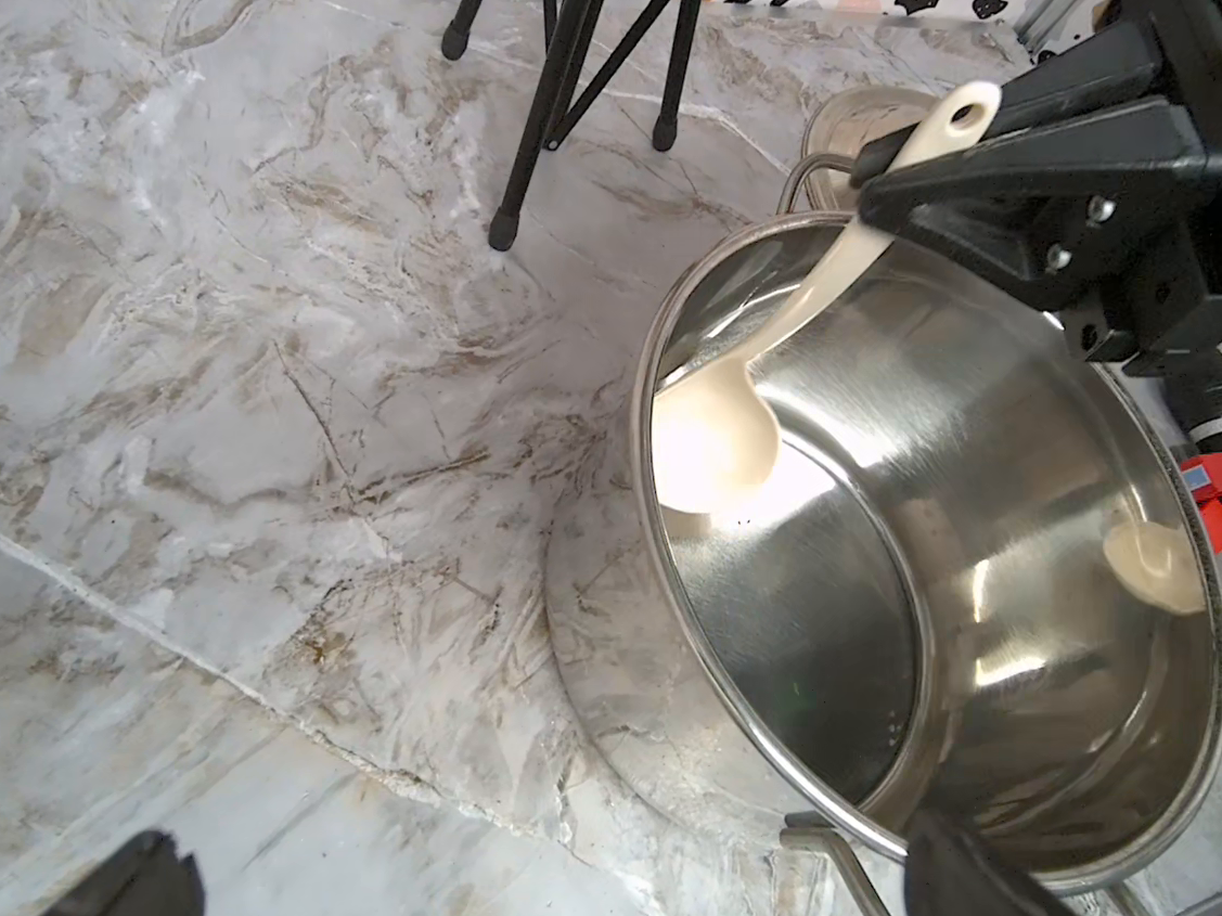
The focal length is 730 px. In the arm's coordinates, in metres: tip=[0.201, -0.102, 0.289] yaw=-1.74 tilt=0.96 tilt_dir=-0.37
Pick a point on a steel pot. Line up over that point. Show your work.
Steel pot: pixel (858, 650)
Where the gripper would land: (393, 846)
Gap right in the image ≈ 0.266 m
Gap up in the image ≈ 0.096 m
Image right, in the arm's axes = (cos(yaw), sin(yaw)) = (cos(-1.74), sin(-1.74)) = (-0.168, -0.986)
Image up, in the arm's axes = (-sin(yaw), cos(yaw)) = (0.986, -0.168)
Move = gap right × image right + gap up × image up = 0.266 × (-0.168, -0.986) + 0.096 × (0.986, -0.168) = (0.050, -0.278) m
Target = tip + move = (0.201, -0.102) + (0.050, -0.278) = (0.251, -0.380) m
Distance to move = √(0.050² + (-0.278)²) = 0.282 m
Lined up before moving (within 0.02 m)? 0.282 ≥ 0.02, so no
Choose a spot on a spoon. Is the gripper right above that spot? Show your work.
Spoon: pixel (712, 420)
Where the gripper would land: (393, 846)
Gap right in the image ≈ 0.128 m
Gap up in the image ≈ 0.171 m
Image right, in the arm's axes = (cos(yaw), sin(yaw)) = (cos(-1.74), sin(-1.74)) = (-0.168, -0.986)
Image up, in the arm's axes = (-sin(yaw), cos(yaw)) = (0.986, -0.168)
Move = gap right × image right + gap up × image up = 0.128 × (-0.168, -0.986) + 0.171 × (0.986, -0.168) = (0.147, -0.155) m
Target = tip + move = (0.201, -0.102) + (0.147, -0.155) = (0.348, -0.257) m
Distance to move = √(0.147² + (-0.155)²) = 0.214 m
Lined up (within 0.02 m)? 0.214 ≥ 0.02, so no
